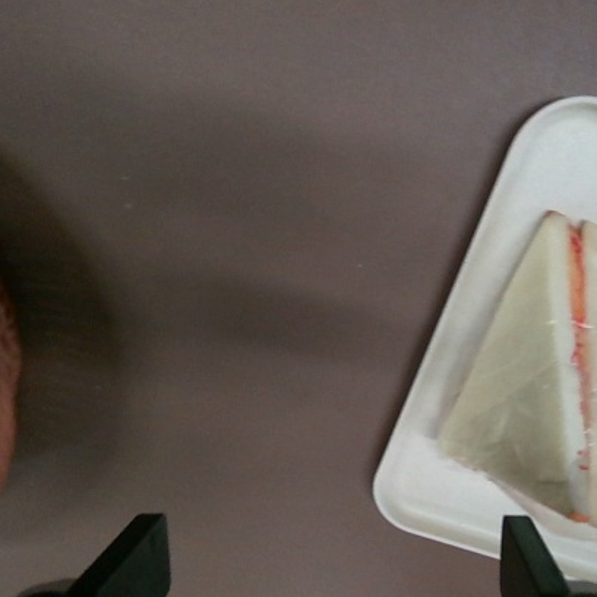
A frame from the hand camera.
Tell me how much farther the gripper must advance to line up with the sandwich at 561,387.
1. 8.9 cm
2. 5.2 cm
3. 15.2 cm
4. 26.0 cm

1

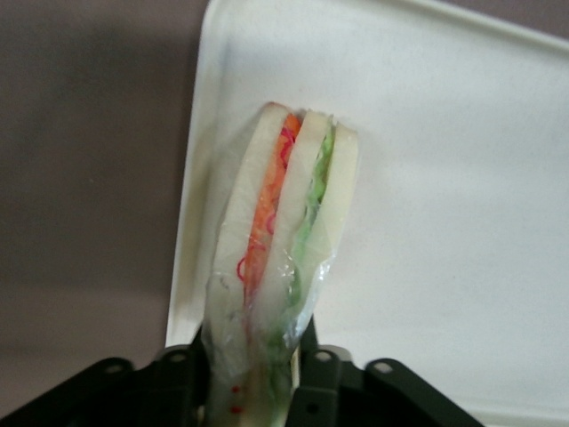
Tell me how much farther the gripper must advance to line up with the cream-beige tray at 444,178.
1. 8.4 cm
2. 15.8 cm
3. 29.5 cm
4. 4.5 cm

4

